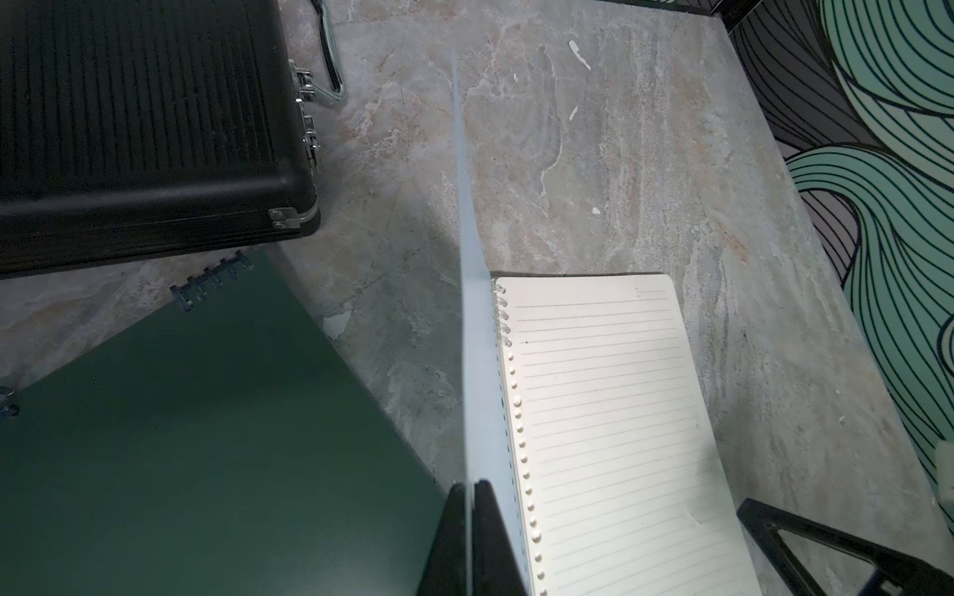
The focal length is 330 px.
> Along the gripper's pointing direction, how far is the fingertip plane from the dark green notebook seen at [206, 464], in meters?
0.064 meters.
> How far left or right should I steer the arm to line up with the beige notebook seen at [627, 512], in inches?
4.5 inches right.
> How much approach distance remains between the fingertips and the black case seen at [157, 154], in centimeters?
11.5 centimeters.
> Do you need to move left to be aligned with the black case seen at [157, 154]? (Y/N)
Y.
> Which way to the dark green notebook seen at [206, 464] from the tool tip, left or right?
Left.
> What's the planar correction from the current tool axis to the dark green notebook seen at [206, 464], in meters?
0.146 meters left and 0.070 meters down.
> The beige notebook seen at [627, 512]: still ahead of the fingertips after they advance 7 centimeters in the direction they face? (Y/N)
Y.
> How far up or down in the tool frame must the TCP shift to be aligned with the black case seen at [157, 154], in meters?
0.075 meters up.
